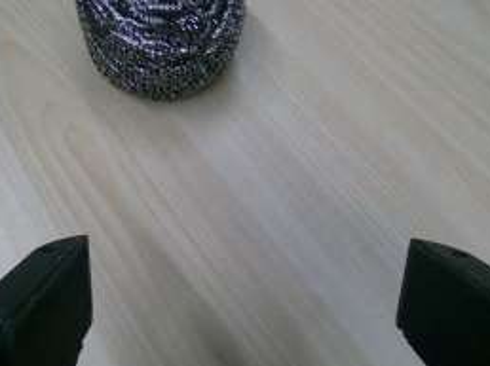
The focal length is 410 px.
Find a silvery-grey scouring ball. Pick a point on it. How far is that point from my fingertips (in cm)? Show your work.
Where the fingertips would meet: at (237, 251), depth ≈ 11.2 cm
Silvery-grey scouring ball: at (162, 42), depth ≈ 13.5 cm
Ahead = object depth − fingertip depth = 13.5 − 11.2 = 2.3 cm
Right of the fingertips ≈ -2.3 cm
Down from the fingertips ≈ -6.7 cm
Total distance = √(ahead² + right² + down²) = √(2.3² + (-2.3)² + (-6.7)²) = 7.4 cm
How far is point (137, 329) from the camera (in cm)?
14.0
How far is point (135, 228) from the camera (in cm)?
15.0
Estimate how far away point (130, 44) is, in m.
0.137
